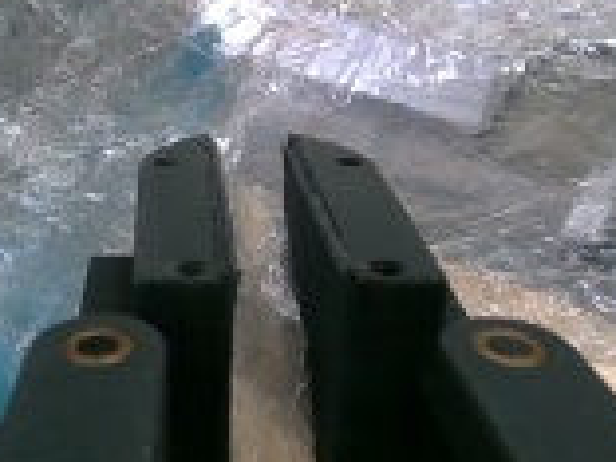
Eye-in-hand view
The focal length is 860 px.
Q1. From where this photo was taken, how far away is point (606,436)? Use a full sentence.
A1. Point (606,436) is at a depth of 0.066 m.

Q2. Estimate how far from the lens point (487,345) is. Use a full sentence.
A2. Relative to the camera, point (487,345) sits at a depth of 0.076 m.

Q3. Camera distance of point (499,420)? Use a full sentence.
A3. The camera's distance to point (499,420) comes out to 0.066 m.

